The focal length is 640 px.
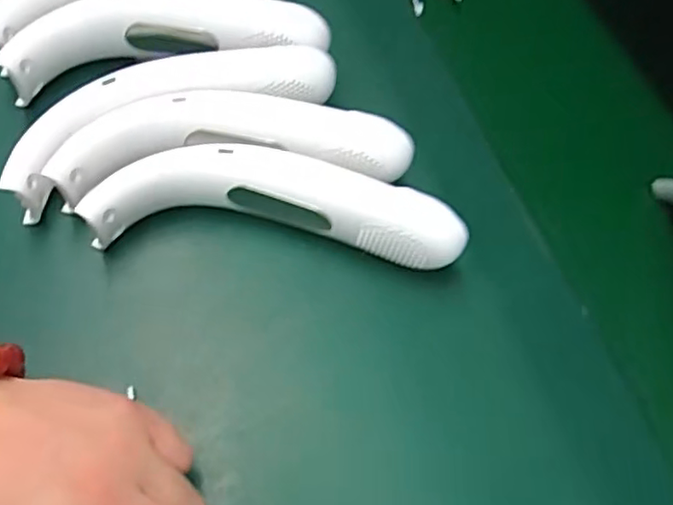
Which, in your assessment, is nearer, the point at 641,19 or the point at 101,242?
the point at 101,242

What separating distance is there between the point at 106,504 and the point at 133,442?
0.084 ft

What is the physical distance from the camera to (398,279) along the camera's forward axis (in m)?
0.367

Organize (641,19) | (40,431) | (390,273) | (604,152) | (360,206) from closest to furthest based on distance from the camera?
(40,431)
(360,206)
(390,273)
(604,152)
(641,19)

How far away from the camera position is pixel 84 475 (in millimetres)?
230

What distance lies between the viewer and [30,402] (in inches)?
9.74

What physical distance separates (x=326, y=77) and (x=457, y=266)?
0.135m

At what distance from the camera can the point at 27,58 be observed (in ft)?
1.208

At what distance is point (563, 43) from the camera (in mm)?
466

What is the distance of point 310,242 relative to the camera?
0.366 meters

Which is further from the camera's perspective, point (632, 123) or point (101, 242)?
point (632, 123)

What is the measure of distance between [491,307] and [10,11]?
1.117 ft

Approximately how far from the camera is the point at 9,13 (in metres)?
0.375

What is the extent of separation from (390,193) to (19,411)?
7.82 inches

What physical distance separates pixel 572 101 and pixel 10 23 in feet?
1.215

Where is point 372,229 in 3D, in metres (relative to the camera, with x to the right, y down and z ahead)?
(0.018, -0.013, 0.341)

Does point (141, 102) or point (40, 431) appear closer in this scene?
point (40, 431)

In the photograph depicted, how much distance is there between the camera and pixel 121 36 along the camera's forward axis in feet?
1.291

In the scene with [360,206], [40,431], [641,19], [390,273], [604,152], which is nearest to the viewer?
[40,431]

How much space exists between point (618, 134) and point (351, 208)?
8.19 inches

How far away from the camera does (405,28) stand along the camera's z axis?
0.457 metres

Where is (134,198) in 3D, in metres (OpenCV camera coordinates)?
(-0.109, -0.029, 0.336)

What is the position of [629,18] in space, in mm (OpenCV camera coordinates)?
(229, -186, 520)
